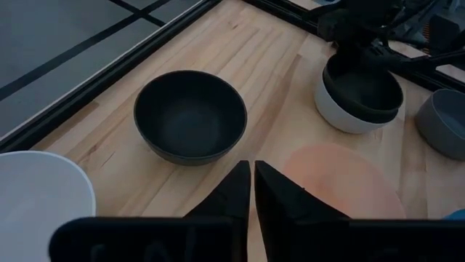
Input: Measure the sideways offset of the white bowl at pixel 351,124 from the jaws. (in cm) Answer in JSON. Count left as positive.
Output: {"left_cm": -20.1}
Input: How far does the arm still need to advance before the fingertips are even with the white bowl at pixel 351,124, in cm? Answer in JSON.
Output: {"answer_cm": 31.0}
